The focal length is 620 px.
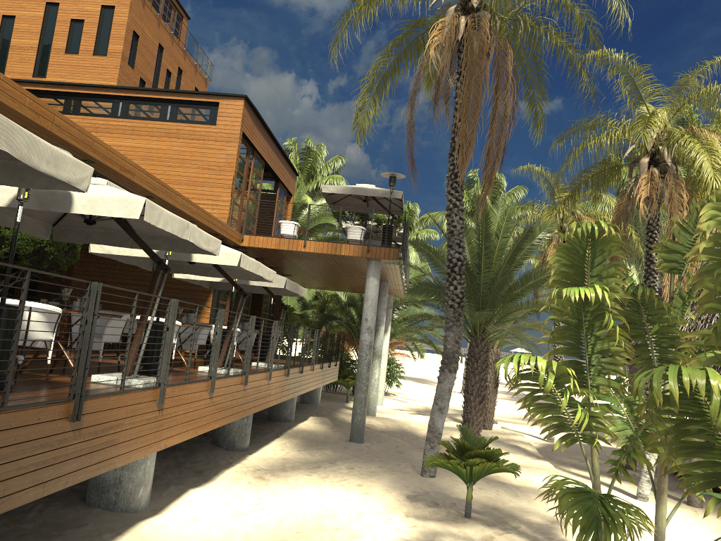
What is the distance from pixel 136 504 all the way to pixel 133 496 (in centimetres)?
11

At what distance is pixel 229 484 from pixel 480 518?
4108mm

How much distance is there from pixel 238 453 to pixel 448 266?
19.0ft

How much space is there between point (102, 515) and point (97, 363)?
98.7 inches

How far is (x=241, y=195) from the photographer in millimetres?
18270

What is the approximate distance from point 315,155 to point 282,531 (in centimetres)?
3549

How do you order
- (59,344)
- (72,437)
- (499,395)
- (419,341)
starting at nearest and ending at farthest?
(72,437)
(59,344)
(419,341)
(499,395)

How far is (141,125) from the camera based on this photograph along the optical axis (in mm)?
17287

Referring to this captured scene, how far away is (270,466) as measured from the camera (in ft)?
39.8

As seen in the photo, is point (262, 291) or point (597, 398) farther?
point (262, 291)

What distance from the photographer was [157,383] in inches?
269

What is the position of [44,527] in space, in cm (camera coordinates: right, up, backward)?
(-366, -311, -722)

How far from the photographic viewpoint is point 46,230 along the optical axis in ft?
27.6

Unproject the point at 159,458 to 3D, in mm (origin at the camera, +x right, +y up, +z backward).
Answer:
(-3648, -3634, -11330)

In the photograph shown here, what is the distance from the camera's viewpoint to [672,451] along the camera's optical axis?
4233mm

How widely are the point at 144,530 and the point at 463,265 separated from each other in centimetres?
813

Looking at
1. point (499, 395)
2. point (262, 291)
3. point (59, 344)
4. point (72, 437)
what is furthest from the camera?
point (499, 395)

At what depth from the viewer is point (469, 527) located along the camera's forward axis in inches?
359

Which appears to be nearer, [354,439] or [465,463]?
[465,463]

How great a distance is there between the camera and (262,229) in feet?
80.1

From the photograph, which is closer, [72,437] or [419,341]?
[72,437]

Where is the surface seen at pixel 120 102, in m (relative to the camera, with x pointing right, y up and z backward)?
(-6.78, 4.41, -17.64)

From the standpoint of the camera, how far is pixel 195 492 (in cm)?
923
